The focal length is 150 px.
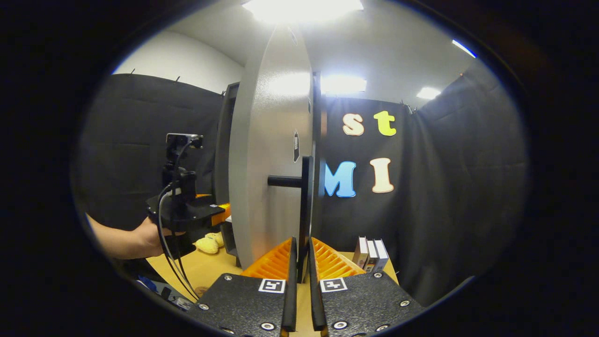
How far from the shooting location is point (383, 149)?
1029 mm

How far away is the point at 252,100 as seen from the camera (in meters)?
0.096

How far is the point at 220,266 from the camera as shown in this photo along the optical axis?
506 millimetres

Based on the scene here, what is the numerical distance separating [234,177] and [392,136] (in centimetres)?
128.5

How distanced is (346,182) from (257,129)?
989 millimetres

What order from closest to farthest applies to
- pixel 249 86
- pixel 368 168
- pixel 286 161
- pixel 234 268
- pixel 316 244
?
pixel 249 86 → pixel 316 244 → pixel 286 161 → pixel 234 268 → pixel 368 168

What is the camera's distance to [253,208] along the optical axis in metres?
0.107

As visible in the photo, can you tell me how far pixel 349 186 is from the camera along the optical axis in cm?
100.2

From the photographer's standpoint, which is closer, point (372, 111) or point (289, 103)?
point (289, 103)

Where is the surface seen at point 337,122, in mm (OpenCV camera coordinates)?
(336, -503, 1244)

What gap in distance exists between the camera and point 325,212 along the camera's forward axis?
3.201ft

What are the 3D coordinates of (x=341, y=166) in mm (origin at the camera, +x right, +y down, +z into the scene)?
(309, -48, 1078)

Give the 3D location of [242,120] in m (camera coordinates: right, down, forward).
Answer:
(-0.043, -0.043, 0.097)

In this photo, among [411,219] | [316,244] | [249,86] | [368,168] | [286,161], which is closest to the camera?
[249,86]

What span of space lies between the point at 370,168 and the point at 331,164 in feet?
0.987

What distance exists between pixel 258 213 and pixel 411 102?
70.01 inches

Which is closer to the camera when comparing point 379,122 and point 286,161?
point 286,161

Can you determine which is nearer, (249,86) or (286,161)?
(249,86)

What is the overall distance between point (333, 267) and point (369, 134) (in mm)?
1253

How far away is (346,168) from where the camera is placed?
3.488 ft

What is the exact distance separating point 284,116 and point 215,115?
1235 millimetres

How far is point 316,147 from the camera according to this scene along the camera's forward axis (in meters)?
0.438

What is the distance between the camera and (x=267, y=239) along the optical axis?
131 mm
